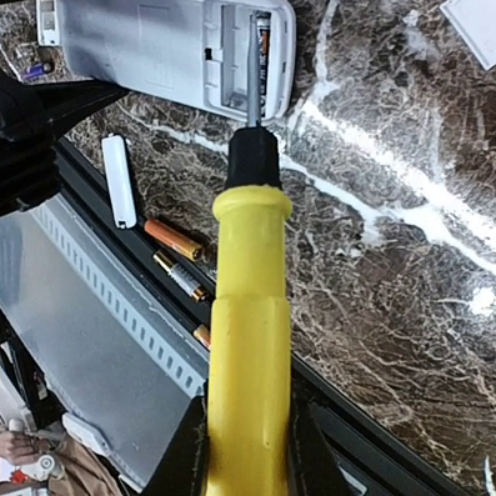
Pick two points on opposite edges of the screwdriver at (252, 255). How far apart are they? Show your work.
Actual size: about 1.4 cm
Endpoints: (218, 254), (283, 256)
Size in pixels = sqrt((283 - 218)^2 + (256 - 254)^2) = 65 px
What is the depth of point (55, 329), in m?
0.48
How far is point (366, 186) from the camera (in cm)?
16.8
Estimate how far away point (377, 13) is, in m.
0.14
